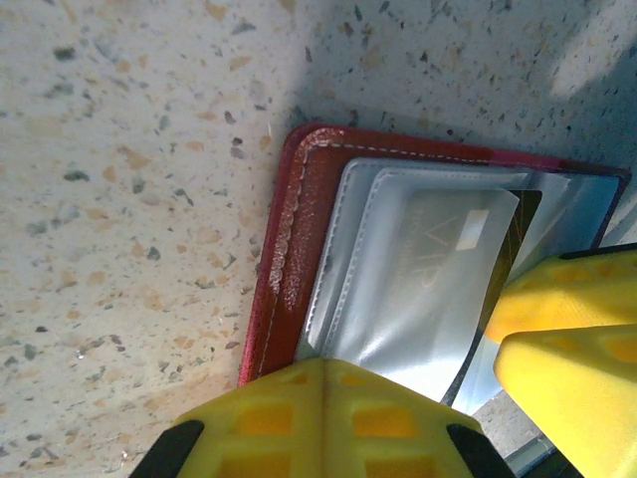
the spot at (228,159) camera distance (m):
0.066
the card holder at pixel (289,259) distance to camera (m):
0.074
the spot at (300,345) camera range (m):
0.085
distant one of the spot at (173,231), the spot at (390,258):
spot at (390,258)
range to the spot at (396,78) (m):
0.077
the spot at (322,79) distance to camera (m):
0.069
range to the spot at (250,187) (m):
0.070
